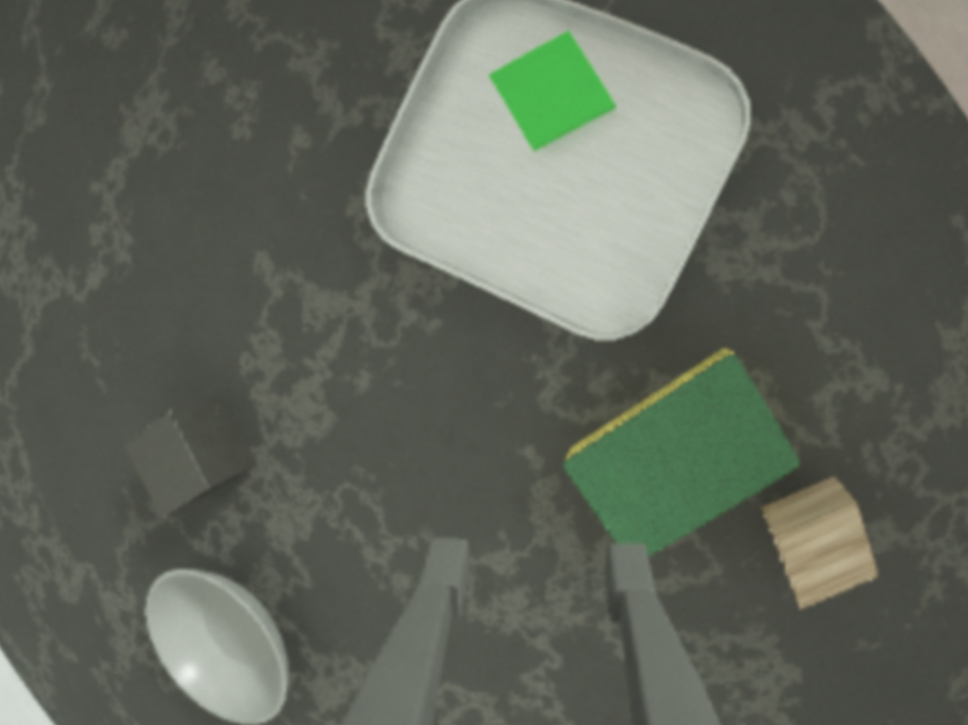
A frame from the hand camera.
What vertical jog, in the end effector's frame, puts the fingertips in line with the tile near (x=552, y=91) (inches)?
5.3 in up.

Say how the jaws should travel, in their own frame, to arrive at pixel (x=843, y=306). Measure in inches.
6.4 in right / 1.2 in up / 7.0 in forward.

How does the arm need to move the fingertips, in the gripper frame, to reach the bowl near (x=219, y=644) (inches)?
10.3 in left / 9.6 in down / 7.5 in forward.

